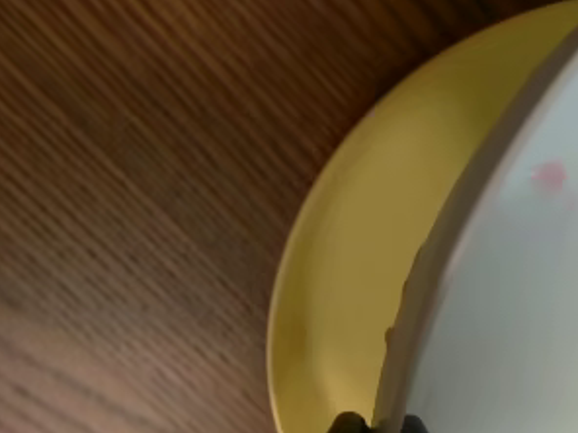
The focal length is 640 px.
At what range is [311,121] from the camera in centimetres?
17.8

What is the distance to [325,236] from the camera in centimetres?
17.0

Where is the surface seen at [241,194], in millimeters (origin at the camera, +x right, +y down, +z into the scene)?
(-13, -6, 184)

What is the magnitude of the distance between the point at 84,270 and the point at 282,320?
60 millimetres

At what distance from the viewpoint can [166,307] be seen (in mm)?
194

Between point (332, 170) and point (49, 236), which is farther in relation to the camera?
point (49, 236)

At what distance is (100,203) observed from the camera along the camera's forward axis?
0.612ft

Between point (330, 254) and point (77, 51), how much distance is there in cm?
8.6

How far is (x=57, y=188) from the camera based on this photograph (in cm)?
18.6

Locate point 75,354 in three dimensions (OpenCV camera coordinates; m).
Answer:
(-0.062, 0.041, 0.198)

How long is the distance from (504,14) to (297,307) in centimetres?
9.9

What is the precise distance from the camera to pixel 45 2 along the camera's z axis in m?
0.17

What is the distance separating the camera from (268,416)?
20.1cm

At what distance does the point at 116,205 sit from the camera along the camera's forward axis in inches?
7.34

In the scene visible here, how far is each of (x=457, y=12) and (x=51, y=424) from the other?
17.1 centimetres

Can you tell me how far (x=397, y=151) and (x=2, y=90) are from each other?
0.11 meters

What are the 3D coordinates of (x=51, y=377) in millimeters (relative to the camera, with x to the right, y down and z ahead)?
(-70, 48, 200)

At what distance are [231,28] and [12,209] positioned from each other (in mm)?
79

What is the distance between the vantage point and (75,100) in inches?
7.07

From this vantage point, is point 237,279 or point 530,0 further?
point 237,279
